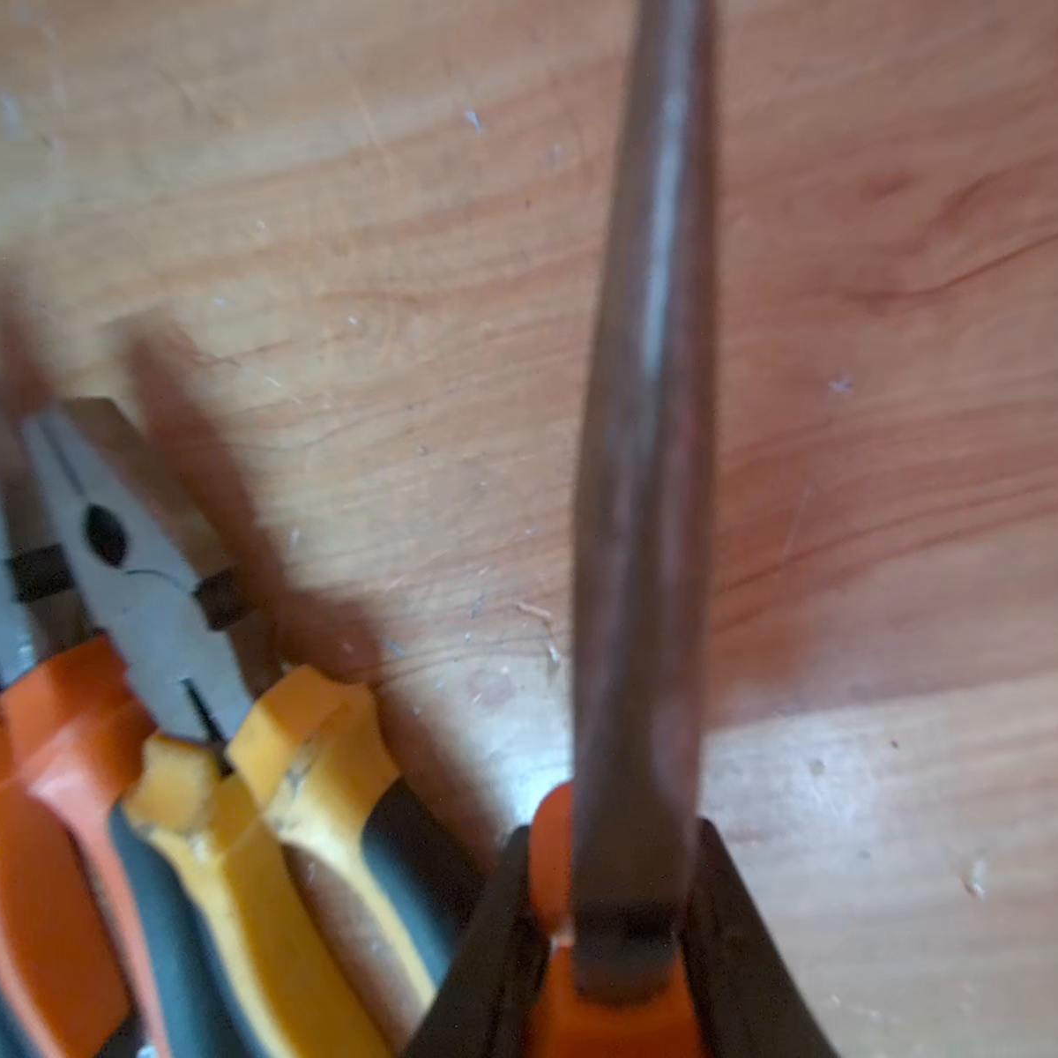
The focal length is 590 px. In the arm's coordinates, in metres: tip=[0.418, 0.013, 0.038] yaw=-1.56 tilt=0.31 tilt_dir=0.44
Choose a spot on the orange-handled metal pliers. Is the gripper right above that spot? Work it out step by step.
Orange-handled metal pliers: at (32, 778)
Where the gripper would land: (632, 770)
Error right in the picture ≈ -0.114 m
Error up in the picture ≈ -0.001 m
Picture right, in the arm's axes = (cos(yaw), sin(yaw)) = (cos(-1.56), sin(-1.56)) = (0.011, -1.000)
Picture up, in the arm's axes = (-sin(yaw), cos(yaw)) = (1.000, 0.011)
Move = error right × picture right + error up × picture up = -0.114 × (0.011, -1.000) + (-0.001) × (1.000, 0.011) = (-0.002, 0.114) m
Goal = tip + move = (0.418, 0.013) + (-0.002, 0.114) = (0.416, 0.127) m
Length of the move = √((-0.002)² + 0.114²) = 0.114 m
Lined up (within 0.02 m)? 0.114 ≥ 0.02, so no
